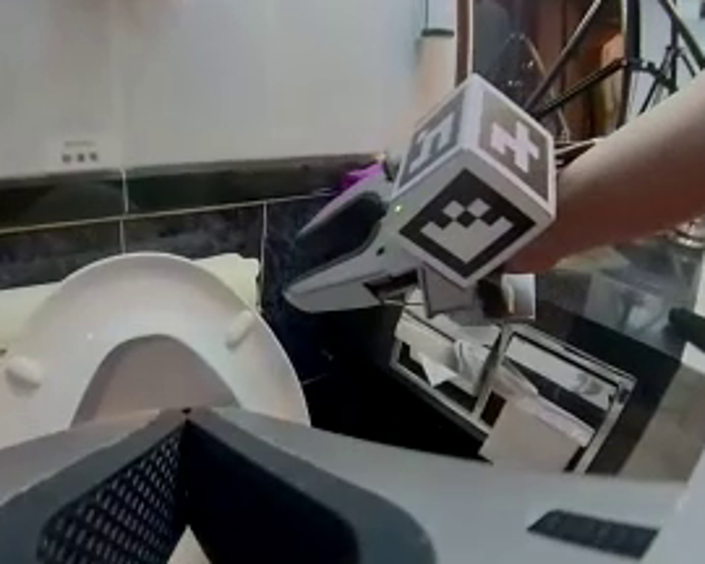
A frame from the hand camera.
what depth is the spot at (426, 82) at
1) 771 mm
2) 1528 mm
3) 5999 mm
4) 3027 mm
Answer: 1
the depth at the spot at (69, 335)?
1) 73 mm
2) 145 mm
3) 287 mm
4) 37 mm
Answer: 3
Which is closer to where the photo was taken from, the spot at (142, 317) or the spot at (385, 71)?
1) the spot at (142, 317)
2) the spot at (385, 71)
Answer: 1
